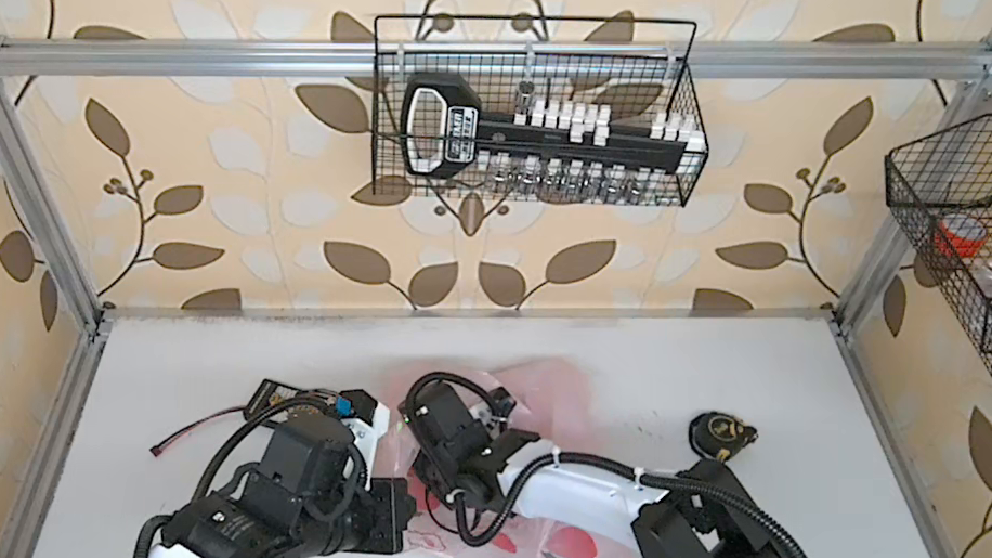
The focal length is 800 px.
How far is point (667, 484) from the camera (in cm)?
61.7
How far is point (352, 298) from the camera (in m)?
1.245
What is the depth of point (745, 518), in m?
0.602
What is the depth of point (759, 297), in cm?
124.5
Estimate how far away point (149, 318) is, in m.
1.238
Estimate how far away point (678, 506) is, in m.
0.614
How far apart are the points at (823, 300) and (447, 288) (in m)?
0.589
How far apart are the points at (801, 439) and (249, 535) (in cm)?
81.4
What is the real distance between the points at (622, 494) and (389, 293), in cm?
68.7
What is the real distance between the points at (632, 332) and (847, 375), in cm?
30.8
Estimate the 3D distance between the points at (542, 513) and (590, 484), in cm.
6.9
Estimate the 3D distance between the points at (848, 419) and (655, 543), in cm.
68.5
